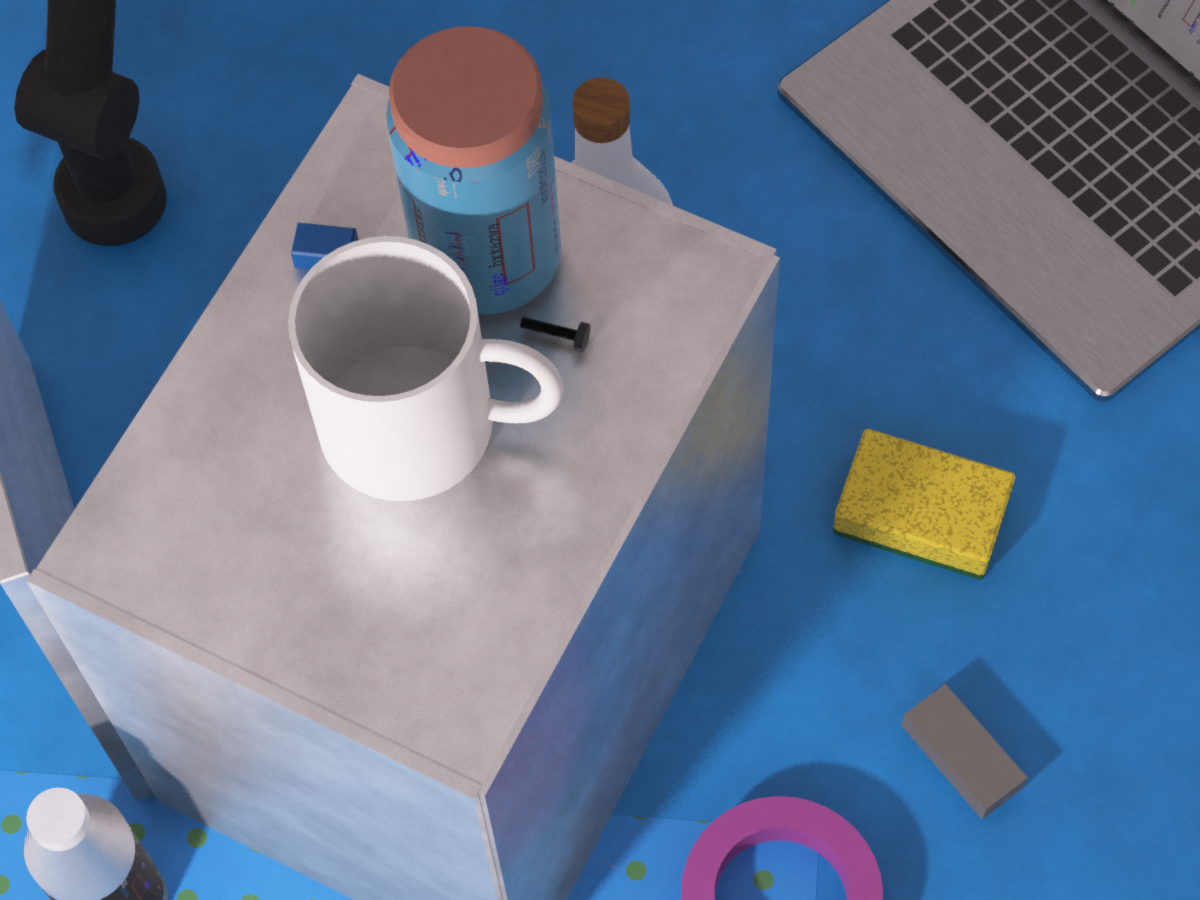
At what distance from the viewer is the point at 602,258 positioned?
1231mm

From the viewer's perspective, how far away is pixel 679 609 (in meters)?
1.377

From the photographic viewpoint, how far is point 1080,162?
63.78 inches

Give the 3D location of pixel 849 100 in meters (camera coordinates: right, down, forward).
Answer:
(0.164, -0.230, 1.647)

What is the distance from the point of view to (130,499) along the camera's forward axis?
1.181 meters

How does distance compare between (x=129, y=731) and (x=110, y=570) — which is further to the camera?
(x=129, y=731)

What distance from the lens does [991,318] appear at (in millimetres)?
1586

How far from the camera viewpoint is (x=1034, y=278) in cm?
158.4

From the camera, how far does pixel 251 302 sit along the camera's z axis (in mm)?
1226

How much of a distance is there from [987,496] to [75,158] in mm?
599

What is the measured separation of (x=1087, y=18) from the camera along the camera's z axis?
1.670 metres

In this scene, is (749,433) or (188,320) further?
(188,320)

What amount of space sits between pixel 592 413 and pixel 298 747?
0.211m

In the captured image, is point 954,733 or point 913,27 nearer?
point 954,733

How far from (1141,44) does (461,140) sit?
2.361ft

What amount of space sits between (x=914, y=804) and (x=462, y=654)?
1.337ft

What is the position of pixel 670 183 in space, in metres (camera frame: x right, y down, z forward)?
(0.046, -0.174, 1.637)
